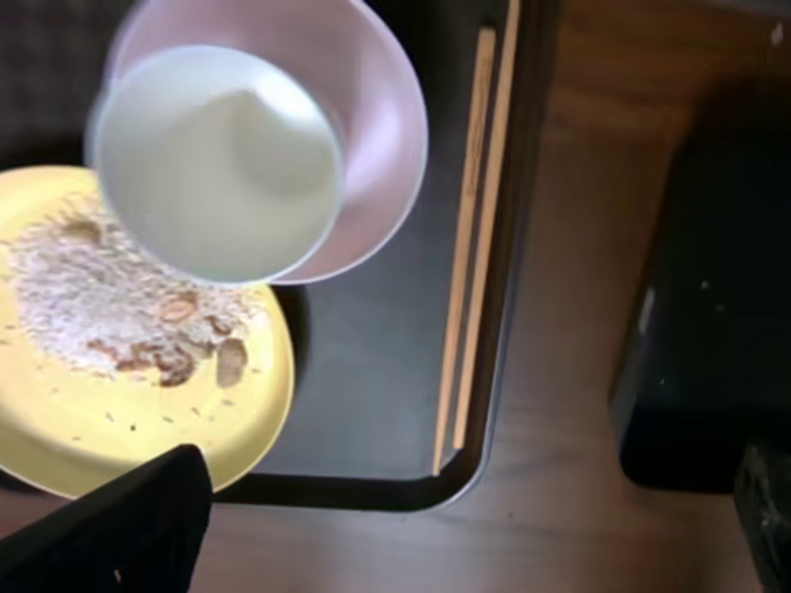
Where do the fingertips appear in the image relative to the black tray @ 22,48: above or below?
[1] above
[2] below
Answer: [2] below
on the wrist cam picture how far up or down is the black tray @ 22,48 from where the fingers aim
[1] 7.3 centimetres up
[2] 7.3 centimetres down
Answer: [1] 7.3 centimetres up
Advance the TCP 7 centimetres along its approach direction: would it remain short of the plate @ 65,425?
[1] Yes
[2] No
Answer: [1] Yes
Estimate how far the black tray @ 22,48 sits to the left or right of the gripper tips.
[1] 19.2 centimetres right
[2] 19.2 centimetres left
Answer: [2] 19.2 centimetres left
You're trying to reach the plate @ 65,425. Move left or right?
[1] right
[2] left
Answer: [2] left
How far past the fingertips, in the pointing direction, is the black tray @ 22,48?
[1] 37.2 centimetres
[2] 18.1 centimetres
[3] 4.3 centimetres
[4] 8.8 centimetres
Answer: [2] 18.1 centimetres
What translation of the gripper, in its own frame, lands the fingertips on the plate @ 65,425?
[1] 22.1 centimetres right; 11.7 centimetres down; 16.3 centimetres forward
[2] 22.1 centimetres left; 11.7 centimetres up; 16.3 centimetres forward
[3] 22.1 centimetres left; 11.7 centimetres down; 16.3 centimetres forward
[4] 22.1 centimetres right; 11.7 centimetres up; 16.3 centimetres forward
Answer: [3] 22.1 centimetres left; 11.7 centimetres down; 16.3 centimetres forward
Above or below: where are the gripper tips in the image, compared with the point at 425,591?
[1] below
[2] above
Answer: [2] above
